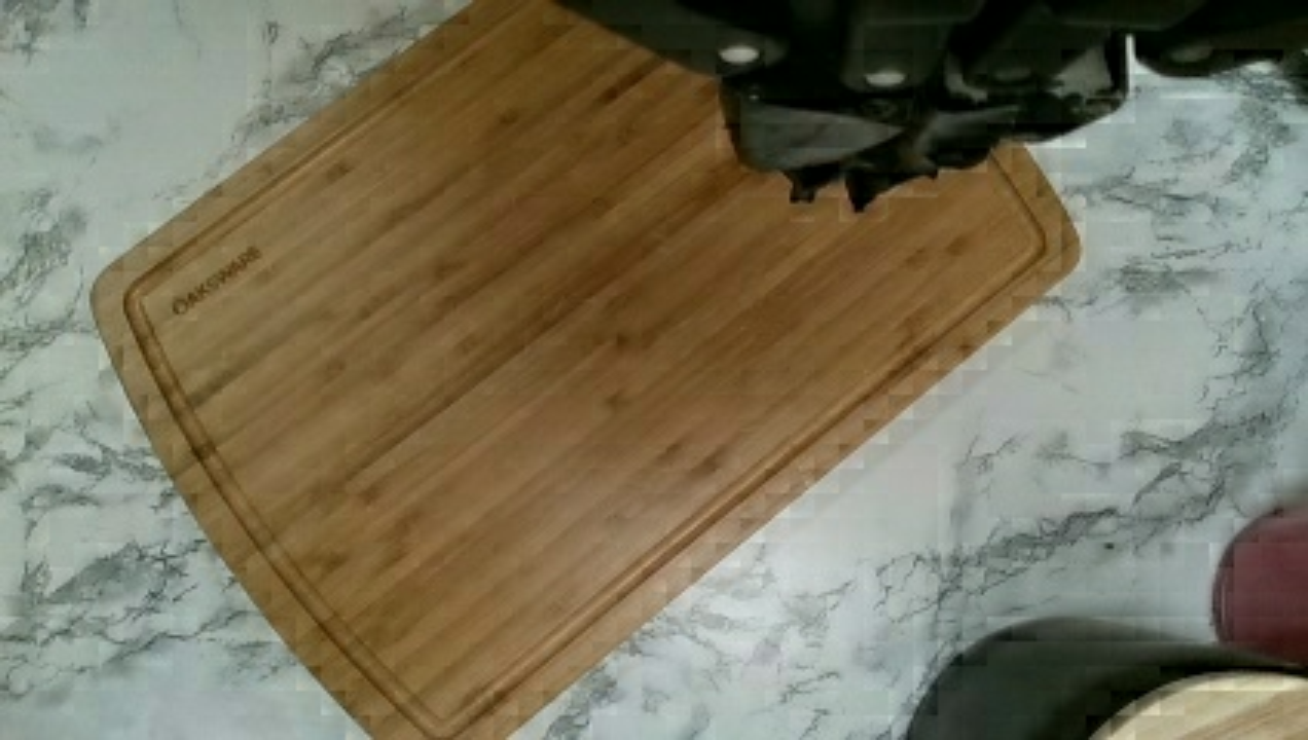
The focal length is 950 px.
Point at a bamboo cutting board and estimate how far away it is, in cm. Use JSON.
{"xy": [572, 356], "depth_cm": 45.2}
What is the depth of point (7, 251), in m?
0.480
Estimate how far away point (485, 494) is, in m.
0.442
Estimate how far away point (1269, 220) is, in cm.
48.3
